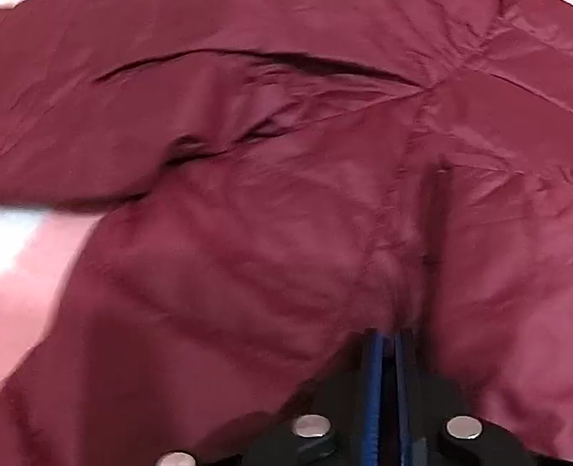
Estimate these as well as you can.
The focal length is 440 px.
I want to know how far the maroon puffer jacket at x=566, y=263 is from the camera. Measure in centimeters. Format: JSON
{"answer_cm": 11.4}
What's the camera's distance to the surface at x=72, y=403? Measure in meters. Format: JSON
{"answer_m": 0.103}
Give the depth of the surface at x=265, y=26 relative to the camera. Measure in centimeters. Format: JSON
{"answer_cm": 16.7}
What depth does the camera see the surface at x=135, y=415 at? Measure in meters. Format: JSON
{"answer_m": 0.102}
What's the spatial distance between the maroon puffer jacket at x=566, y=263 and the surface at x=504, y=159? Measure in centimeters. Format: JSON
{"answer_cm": 5.6}
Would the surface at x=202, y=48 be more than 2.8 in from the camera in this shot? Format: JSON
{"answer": true}
